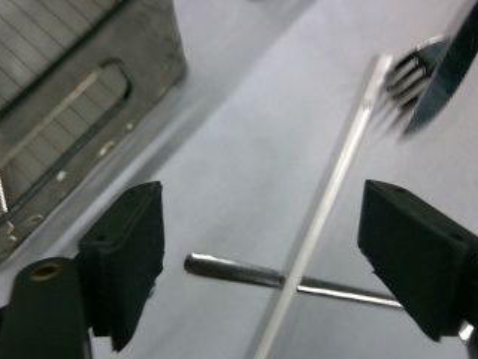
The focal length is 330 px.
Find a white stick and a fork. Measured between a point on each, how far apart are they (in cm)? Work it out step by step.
White stick: at (360, 115), depth ≈ 17.4 cm
Fork: at (408, 77), depth ≈ 17.5 cm
Offset across the image ≈ 3.4 cm
Depth offset = 17.5 − 17.4 = 0.1 cm
Total distance = √(offset across the image² + depth offset²) = √(3.4² + 0.1²) = 3.4 cm
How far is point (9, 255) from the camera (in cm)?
15.8
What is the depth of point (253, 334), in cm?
15.9
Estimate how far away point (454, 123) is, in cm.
17.4
